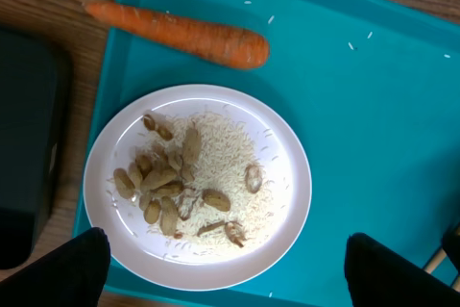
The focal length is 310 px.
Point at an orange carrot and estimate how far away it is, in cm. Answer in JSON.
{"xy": [181, 36], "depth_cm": 21.4}
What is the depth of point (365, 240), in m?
0.086
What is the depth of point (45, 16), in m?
0.232
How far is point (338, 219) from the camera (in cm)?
29.5
